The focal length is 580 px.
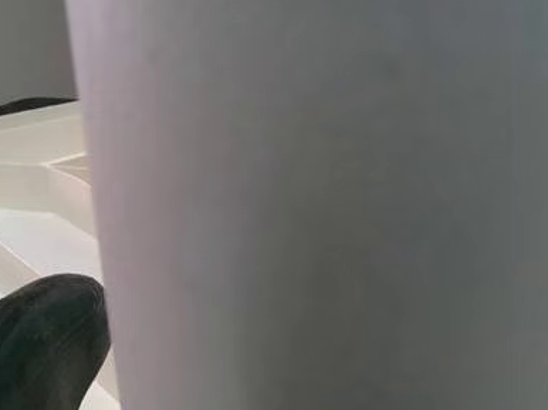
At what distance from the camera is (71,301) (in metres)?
0.080

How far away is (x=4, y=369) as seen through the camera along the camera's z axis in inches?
2.45

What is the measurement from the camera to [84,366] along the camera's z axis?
0.081 meters

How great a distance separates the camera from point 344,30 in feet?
0.150

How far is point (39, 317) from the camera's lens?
72 millimetres

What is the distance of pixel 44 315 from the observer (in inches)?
2.87

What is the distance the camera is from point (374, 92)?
47 mm

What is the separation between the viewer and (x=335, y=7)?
4.5cm

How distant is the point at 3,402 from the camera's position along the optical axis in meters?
0.060
